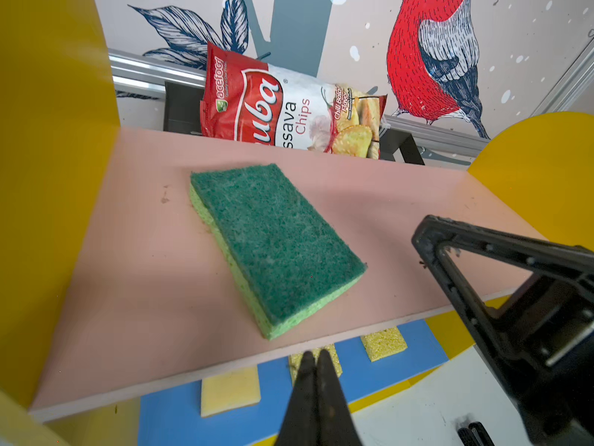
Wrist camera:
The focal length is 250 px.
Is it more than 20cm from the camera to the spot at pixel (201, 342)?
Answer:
no
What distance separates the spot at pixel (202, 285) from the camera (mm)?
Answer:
145mm
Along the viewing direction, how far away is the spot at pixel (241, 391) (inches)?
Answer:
13.0in
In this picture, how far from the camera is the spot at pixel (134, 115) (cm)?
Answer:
37.7cm
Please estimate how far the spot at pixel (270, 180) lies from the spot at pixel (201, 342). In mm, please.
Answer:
116mm
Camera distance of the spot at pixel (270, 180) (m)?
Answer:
0.200m
